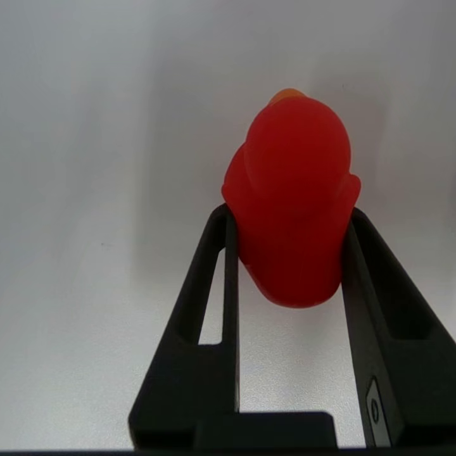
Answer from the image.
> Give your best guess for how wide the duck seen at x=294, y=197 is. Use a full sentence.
The width of the duck seen at x=294, y=197 is 35mm.
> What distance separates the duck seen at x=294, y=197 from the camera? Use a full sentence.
The distance from the camera to the duck seen at x=294, y=197 is 95mm.
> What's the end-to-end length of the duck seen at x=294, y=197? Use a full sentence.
The longest measurement of the duck seen at x=294, y=197 is around 53mm.
